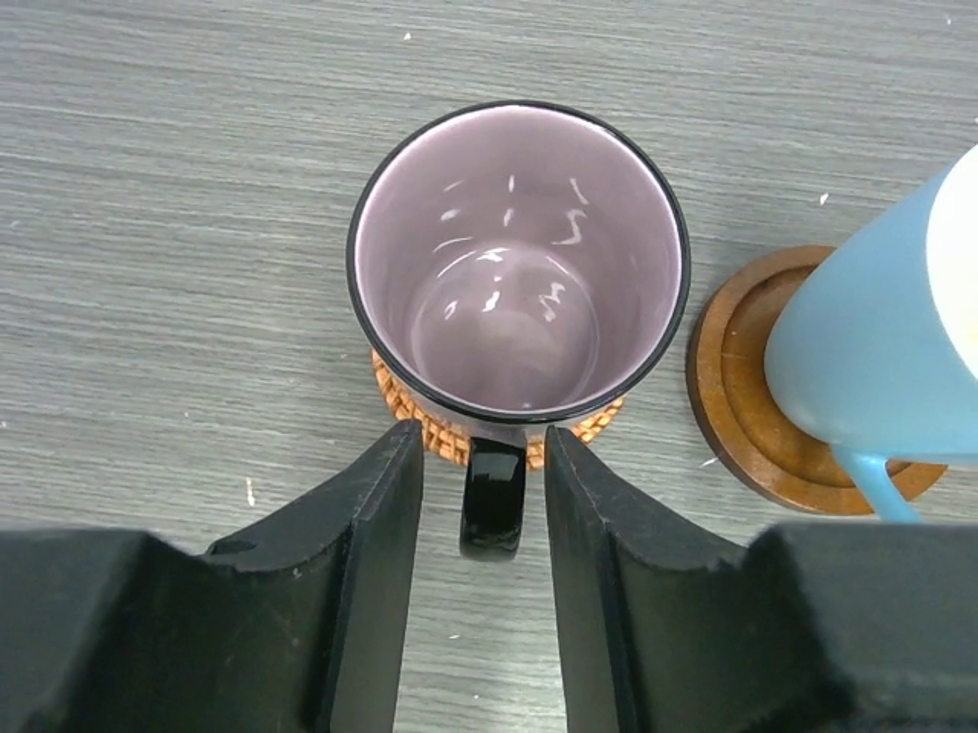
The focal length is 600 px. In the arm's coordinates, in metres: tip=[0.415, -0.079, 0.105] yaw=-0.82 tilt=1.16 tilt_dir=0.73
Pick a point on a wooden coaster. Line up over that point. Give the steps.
Wooden coaster: pixel (758, 443)
Where the gripper would land: (480, 436)
Error right in the picture ≈ 0.109 m
Error up in the picture ≈ 0.012 m
Picture right, in the arm's axes = (cos(yaw), sin(yaw)) = (cos(-0.82), sin(-0.82)) = (0.682, -0.731)
Picture up, in the arm's axes = (-sin(yaw), cos(yaw)) = (0.731, 0.682)
Move = error right · picture right + error up · picture up = 0.109 · (0.682, -0.731) + 0.012 · (0.731, 0.682) = (0.083, -0.071) m
Target = tip + move = (0.415, -0.079) + (0.083, -0.071) = (0.498, -0.150) m
Length of the move = √(0.083² + (-0.071)²) = 0.109 m
Lined up to begin with (within 0.02 m)? 0.109 ≥ 0.02, so no
